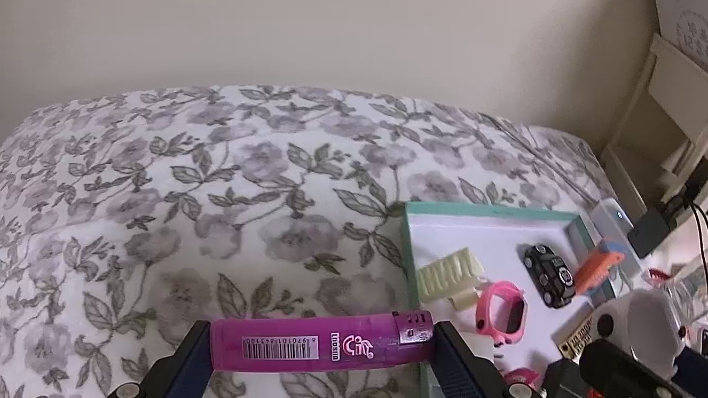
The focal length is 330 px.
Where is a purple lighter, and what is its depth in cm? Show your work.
Position in the image: (394, 338)
Edge pixels: (320, 317), (323, 371)
Size in pixels = sqrt((323 - 320)^2 + (371 - 317)^2) = 54 px
True size ≈ 1.9 cm
Distance from the camera = focal length * true size / size in pixels = 330 * 1.9 / 54 = 11.6 cm
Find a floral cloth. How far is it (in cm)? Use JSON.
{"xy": [122, 220], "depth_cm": 32.7}
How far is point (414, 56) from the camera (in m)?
0.44
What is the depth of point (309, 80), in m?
0.50
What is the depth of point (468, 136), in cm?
42.6
